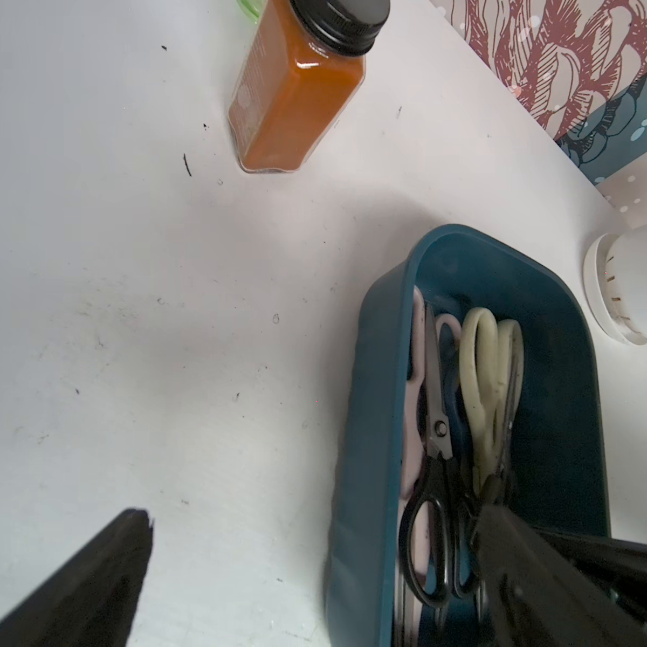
- Tell me the horizontal and vertical moves to align the end effector with the dark teal storage box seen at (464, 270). In millimeters, please.
- 100 millimetres right and 3 millimetres up to line up with the dark teal storage box.
- Tell me the horizontal and vertical moves to align the end effector with the orange spice jar. In millimeters, please.
- 6 millimetres left and 105 millimetres up to line up with the orange spice jar.
- What's the camera depth reading for the orange spice jar in millimeters?
- The camera is 159 millimetres from the orange spice jar.
- Is the dark teal storage box beyond where the jaws end up after a 300 millimetres advance along their pointing direction? Return a boolean.
- false
